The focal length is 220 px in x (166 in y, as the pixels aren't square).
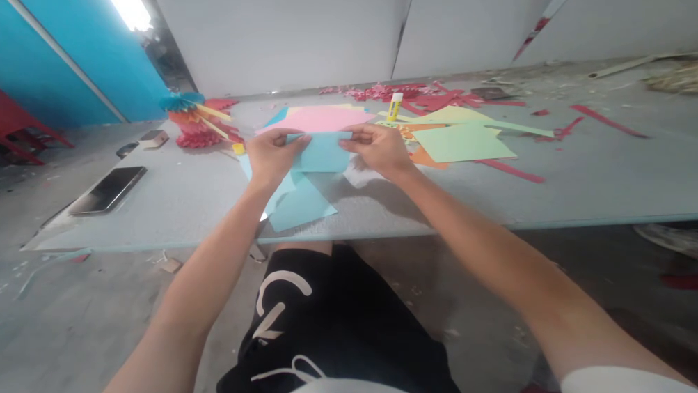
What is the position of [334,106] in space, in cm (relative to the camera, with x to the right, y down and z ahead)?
(-4.6, -41.0, 73.4)

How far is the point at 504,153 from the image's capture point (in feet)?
1.723

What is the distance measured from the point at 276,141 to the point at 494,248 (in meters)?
0.330

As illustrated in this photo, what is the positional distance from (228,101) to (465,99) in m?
0.839

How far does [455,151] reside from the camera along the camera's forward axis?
0.516 m

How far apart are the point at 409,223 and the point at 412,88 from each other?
0.774 meters

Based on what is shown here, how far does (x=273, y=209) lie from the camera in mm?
363

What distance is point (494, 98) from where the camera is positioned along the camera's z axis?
785mm

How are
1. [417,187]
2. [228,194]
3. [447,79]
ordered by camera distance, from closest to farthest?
[417,187], [228,194], [447,79]

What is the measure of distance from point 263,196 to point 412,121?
517 mm

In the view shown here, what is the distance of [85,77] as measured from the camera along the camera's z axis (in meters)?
1.868

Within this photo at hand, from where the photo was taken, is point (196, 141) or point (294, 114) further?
point (294, 114)

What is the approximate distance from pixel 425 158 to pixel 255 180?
0.362 m

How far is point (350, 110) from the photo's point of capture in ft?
2.330

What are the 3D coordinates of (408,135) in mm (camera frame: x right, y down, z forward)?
(138, -196, 569)

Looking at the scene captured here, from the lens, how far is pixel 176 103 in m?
0.432

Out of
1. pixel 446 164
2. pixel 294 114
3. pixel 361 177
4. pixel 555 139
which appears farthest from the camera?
pixel 294 114

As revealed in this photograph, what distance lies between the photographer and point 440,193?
1.092ft

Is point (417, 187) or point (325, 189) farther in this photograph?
point (325, 189)

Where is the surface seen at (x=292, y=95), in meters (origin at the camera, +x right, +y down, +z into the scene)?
(-0.220, -0.533, 0.811)

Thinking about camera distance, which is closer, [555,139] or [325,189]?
[325,189]

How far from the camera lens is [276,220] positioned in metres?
0.345

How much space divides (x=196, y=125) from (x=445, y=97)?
778 millimetres
